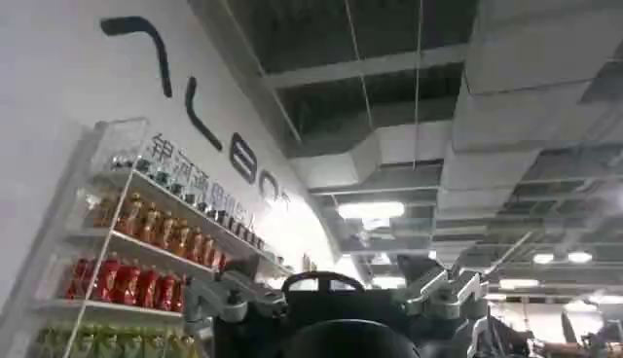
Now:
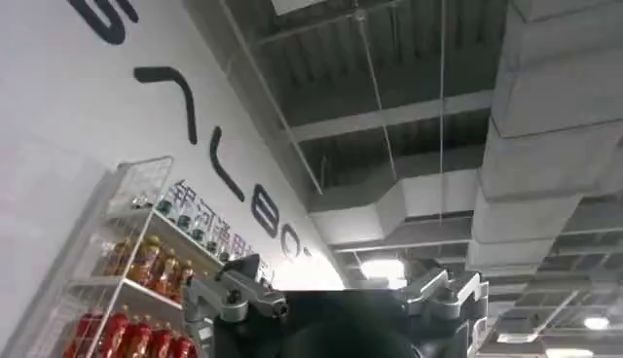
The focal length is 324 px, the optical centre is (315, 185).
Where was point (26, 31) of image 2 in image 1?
out of view
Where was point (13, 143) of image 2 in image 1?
out of view
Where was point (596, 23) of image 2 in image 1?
out of view
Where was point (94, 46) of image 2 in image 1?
out of view
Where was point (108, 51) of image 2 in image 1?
out of view
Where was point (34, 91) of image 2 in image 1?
out of view
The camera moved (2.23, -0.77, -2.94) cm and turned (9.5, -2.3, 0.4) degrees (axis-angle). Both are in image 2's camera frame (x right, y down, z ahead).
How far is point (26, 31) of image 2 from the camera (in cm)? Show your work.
Same point in image 1: out of view, so can't triangulate
Depth by eye ≈ 114.1 cm
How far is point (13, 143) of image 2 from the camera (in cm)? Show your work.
Same point in image 1: out of view, so can't triangulate
Depth by eye ≈ 105.9 cm
